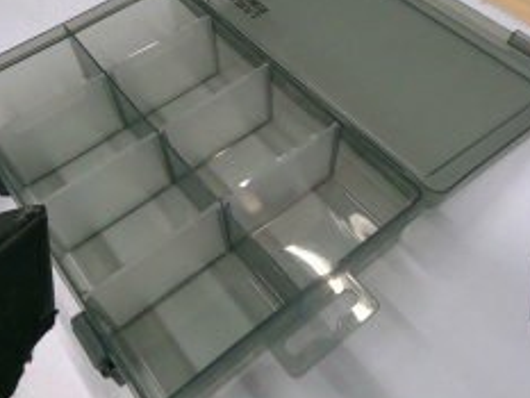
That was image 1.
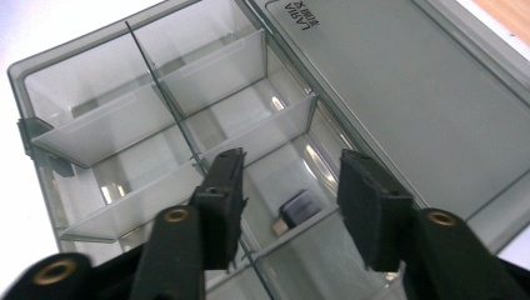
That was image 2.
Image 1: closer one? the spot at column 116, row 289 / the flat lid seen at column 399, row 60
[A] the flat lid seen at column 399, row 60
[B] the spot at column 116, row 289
[B] the spot at column 116, row 289
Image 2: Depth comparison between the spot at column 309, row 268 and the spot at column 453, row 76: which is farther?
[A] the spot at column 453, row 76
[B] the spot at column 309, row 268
[A] the spot at column 453, row 76
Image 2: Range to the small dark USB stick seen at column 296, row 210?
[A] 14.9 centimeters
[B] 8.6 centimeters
[A] 14.9 centimeters
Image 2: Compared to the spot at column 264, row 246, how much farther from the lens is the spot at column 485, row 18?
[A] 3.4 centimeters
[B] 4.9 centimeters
[B] 4.9 centimeters
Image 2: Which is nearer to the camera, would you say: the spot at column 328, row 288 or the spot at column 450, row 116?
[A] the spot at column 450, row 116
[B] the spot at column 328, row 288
[B] the spot at column 328, row 288
